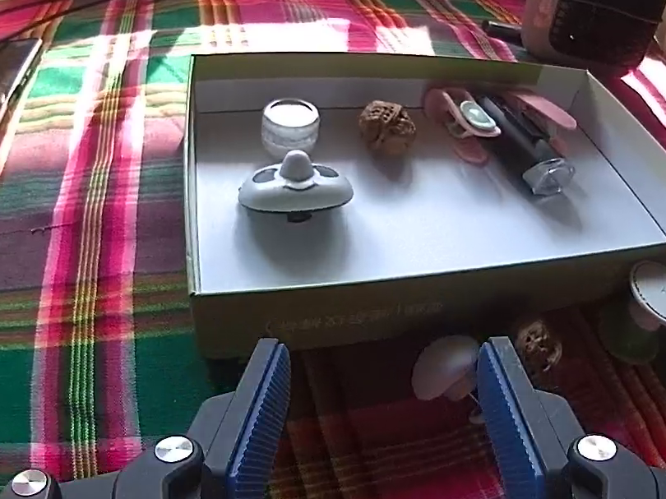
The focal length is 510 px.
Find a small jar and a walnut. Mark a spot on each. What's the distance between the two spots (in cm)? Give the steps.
Small jar: pixel (289, 124), depth ≈ 22.3 cm
Walnut: pixel (385, 124), depth ≈ 23.1 cm
Difference across the image ≈ 4.3 cm
Depth difference = 23.1 − 22.3 = 0.8 cm
Straight-line distance = √(difference across the image² + depth difference²) = √(4.3² + 0.8²) = 4.4 cm
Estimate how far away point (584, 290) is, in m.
0.190
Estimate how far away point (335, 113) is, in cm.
26.5
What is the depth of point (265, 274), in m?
0.184
